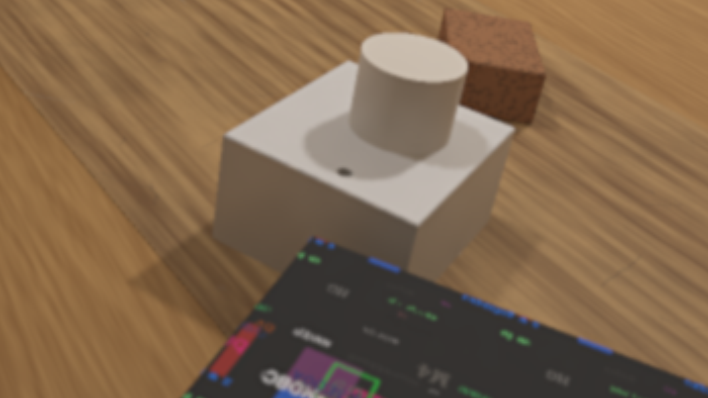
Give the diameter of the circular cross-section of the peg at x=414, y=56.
1.2 inches
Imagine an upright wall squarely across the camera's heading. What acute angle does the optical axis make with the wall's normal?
34°
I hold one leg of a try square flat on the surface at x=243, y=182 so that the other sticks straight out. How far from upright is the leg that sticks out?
90°
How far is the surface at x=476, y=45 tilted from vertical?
90°
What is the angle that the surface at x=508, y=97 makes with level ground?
90°
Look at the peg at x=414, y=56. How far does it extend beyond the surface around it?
1.0 inches
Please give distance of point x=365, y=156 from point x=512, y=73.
4.8 inches
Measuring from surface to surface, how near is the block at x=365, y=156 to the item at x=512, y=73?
2.3 inches
